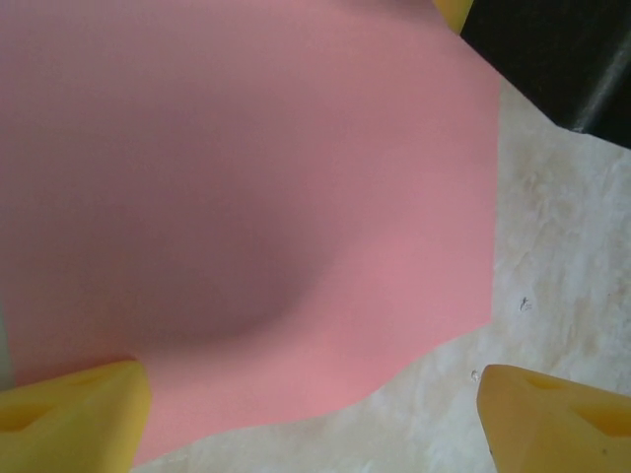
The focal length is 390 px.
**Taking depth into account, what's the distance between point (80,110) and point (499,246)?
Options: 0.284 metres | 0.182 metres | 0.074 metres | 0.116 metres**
0.182 metres

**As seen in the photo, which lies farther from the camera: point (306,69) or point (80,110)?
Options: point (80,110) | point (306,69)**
point (306,69)

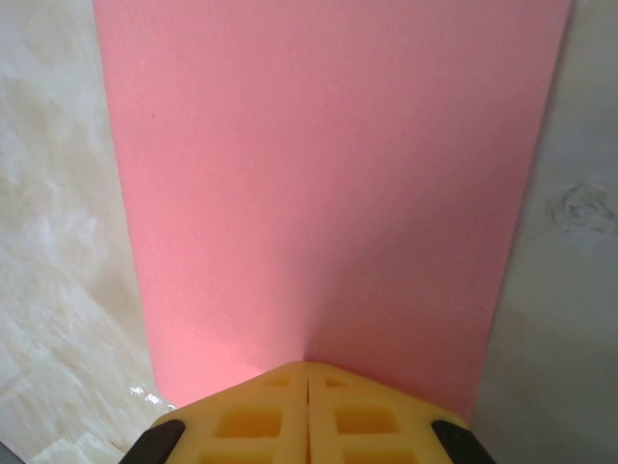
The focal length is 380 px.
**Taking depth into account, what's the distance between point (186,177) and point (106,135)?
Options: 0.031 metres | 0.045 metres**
0.031 metres

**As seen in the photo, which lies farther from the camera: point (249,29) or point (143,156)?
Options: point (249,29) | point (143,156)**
point (143,156)

